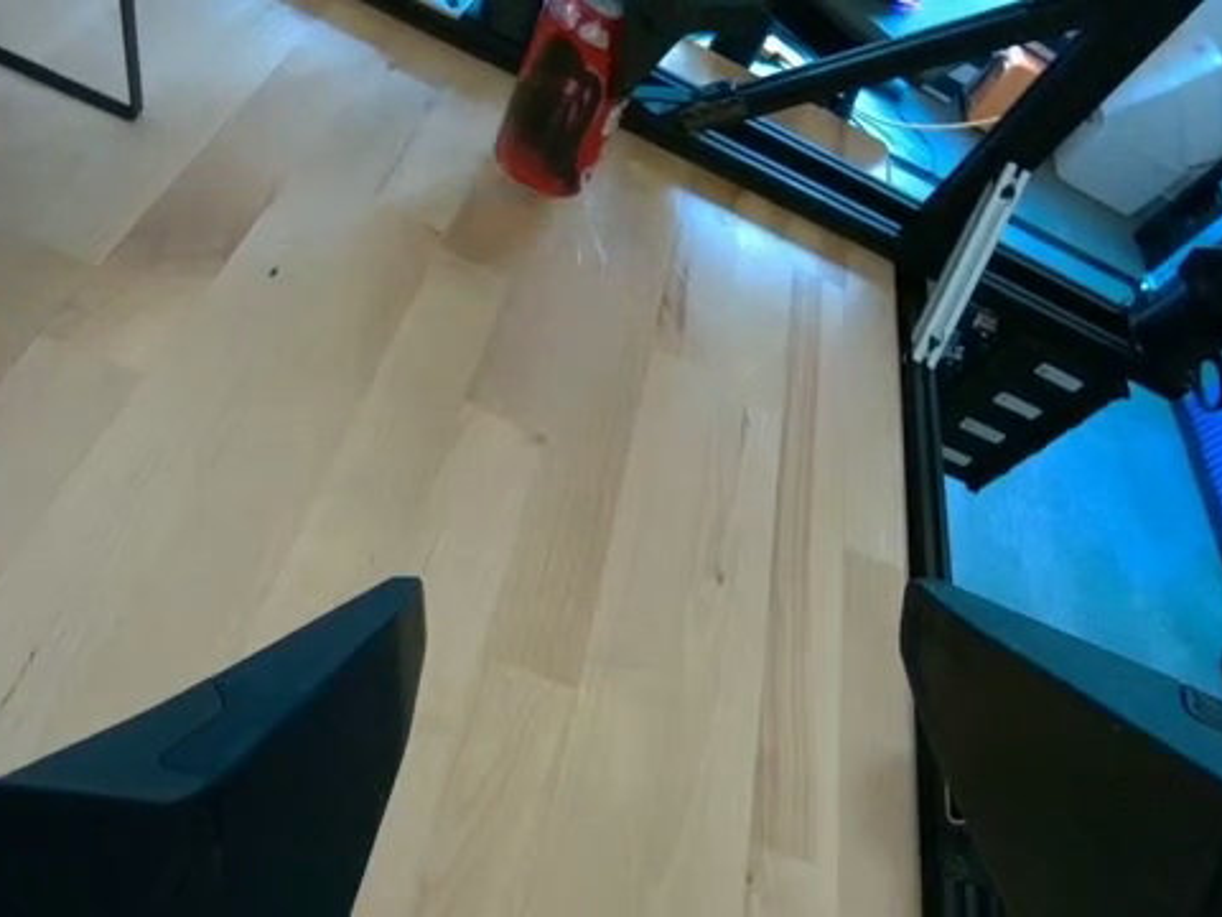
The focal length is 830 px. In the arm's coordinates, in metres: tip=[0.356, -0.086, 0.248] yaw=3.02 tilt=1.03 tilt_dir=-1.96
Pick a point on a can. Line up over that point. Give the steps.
Can: at (563, 110)
Going straight down, the gripper lands at: (345, 893)
Gap right in the image ≈ 0.046 m
Gap up in the image ≈ 0.409 m
Image right, in the arm's axes = (cos(yaw), sin(yaw)) = (cos(3.02), sin(3.02)) = (-0.993, 0.121)
Image up, in the arm's axes = (-sin(yaw), cos(yaw)) = (-0.121, -0.993)
Move = gap right × image right + gap up × image up = 0.046 × (-0.993, 0.121) + 0.409 × (-0.121, -0.993) = (-0.095, -0.401) m
Goal = tip + move = (0.356, -0.086) + (-0.095, -0.401) = (0.261, -0.487) m
Distance to move = √((-0.095)² + (-0.401)²) = 0.412 m
Already lined up (within 0.02 m)? 0.412 ≥ 0.02, so no
